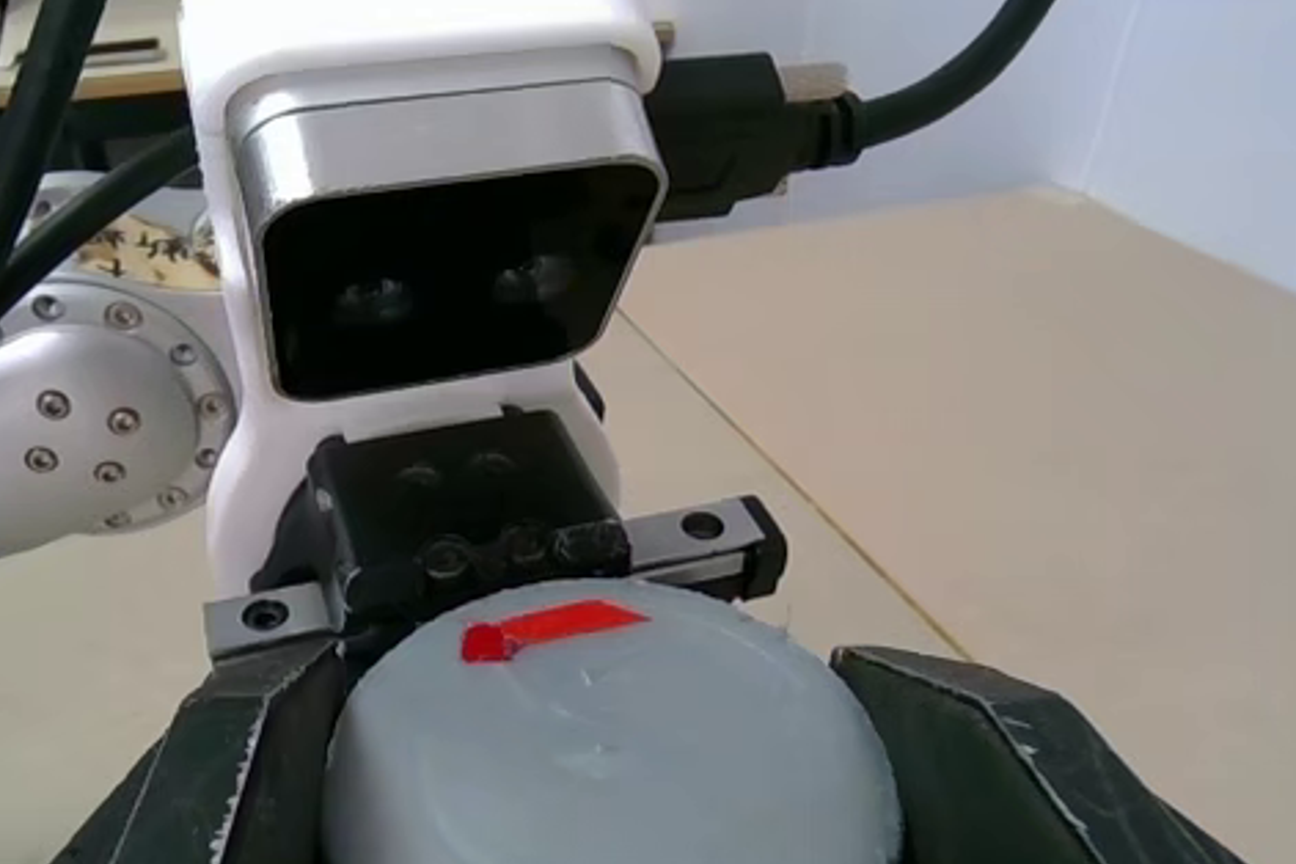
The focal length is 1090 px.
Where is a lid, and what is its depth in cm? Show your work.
Location: (606, 840)
Endpoints: (326, 837), (898, 837)
Span in the image = 898 − 326 = 572 px
Real span ≈ 4.5 cm
Distance from the camera = focal length × real span / span in the image = 1090 × 4.5 / 572 = 8.6 cm
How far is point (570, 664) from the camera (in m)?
0.10
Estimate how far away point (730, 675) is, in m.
0.10
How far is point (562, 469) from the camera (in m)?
0.14
